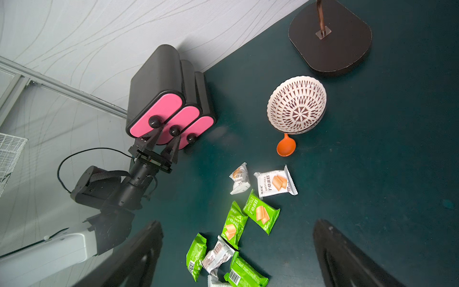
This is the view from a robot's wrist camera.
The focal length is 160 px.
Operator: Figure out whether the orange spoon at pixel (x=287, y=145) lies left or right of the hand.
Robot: Right, no doubt.
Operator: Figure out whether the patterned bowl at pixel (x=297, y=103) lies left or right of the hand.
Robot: Right, no doubt.
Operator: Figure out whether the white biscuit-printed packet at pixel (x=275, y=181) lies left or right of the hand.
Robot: Right, no doubt.
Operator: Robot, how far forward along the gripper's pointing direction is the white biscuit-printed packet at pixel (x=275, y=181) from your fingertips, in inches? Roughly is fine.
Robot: Roughly 8 inches.
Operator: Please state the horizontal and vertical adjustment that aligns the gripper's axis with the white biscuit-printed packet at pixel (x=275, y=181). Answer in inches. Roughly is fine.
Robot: The gripper should go 3 inches to the right and 5 inches down.
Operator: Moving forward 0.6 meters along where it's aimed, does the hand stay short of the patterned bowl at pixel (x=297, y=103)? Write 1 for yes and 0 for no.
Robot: 0
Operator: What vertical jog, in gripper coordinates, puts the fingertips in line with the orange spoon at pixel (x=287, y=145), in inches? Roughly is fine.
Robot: The TCP, moving up or down in the gripper frame to center on the orange spoon at pixel (x=287, y=145), needs to go 3 inches down.
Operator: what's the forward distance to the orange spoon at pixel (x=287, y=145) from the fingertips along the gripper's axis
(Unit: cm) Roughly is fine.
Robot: I'd say 25 centimeters.
